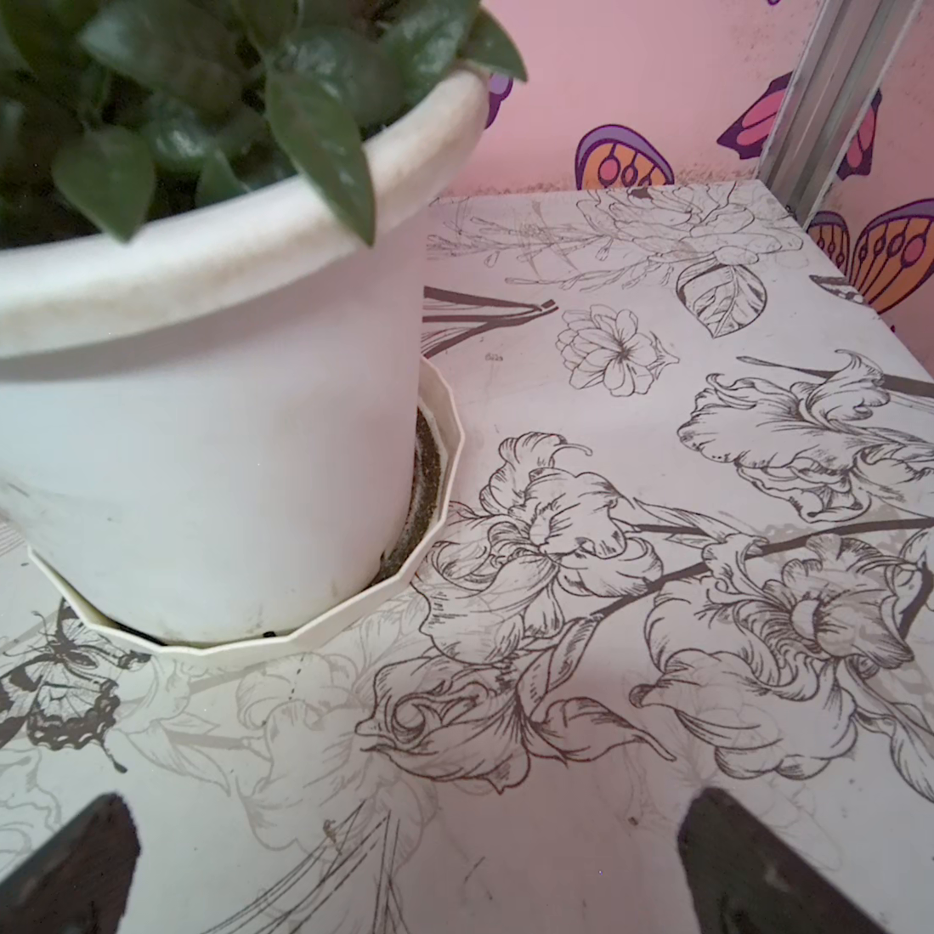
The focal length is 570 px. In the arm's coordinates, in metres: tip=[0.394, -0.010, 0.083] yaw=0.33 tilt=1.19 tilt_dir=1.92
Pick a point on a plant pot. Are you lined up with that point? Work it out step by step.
Plant pot: at (178, 458)
Spot straight below the gripper: (420, 905)
Error right in the picture ≈ -0.046 m
Error up in the picture ≈ 0.057 m
Picture right, in the arm's axes = (cos(yaw), sin(yaw)) = (cos(0.33), sin(0.33)) = (0.946, 0.324)
Picture up, in the arm's axes = (-sin(yaw), cos(yaw)) = (-0.324, 0.946)
Move = error right × picture right + error up × picture up = -0.046 × (0.946, 0.324) + 0.057 × (-0.324, 0.946) = (-0.062, 0.039) m
New position = tip + move = (0.394, -0.010) + (-0.062, 0.039) = (0.332, 0.029) m
Distance to move = √((-0.062)² + 0.039²) = 0.073 m
Lined up (within 0.02 m)? 0.073 ≥ 0.02, so no
